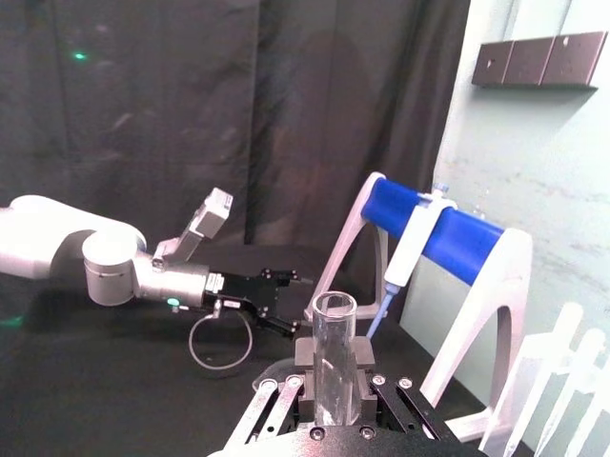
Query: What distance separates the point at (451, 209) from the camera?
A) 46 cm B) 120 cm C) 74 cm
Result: A
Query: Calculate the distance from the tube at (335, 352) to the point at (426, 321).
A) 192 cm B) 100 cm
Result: B
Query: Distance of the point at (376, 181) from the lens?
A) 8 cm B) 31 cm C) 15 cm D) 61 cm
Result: D
